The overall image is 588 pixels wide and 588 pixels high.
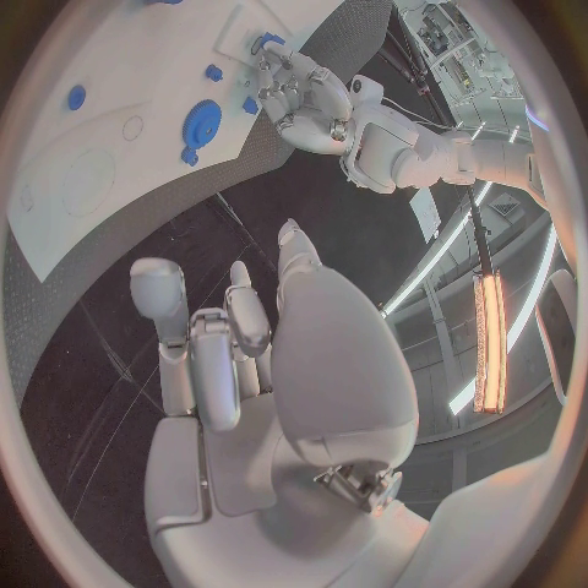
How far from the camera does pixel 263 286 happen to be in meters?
1.00

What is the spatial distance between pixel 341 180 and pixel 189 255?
2.986 ft

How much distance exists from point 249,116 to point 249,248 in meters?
0.76

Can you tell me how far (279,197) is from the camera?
3.104 ft

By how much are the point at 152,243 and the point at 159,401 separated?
1.767 ft

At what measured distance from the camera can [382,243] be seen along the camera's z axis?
0.99 m

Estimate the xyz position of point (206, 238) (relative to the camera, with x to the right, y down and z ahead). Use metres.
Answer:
(-0.432, -0.230, 0.779)

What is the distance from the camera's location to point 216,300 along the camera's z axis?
2.529ft

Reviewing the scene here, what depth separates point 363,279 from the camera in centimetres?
108.8

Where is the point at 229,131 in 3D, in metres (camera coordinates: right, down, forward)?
(-0.107, -0.234, 0.232)

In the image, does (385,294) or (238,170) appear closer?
(238,170)

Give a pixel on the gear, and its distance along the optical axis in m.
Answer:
(199, 126), 0.152 m

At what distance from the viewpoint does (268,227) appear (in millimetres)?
1009

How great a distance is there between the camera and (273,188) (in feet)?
3.04

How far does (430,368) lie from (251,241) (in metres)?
3.13

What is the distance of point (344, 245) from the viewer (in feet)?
3.35

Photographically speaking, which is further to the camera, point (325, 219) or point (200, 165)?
point (325, 219)

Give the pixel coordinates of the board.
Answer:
[61, 207]

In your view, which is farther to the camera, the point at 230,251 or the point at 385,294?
the point at 385,294
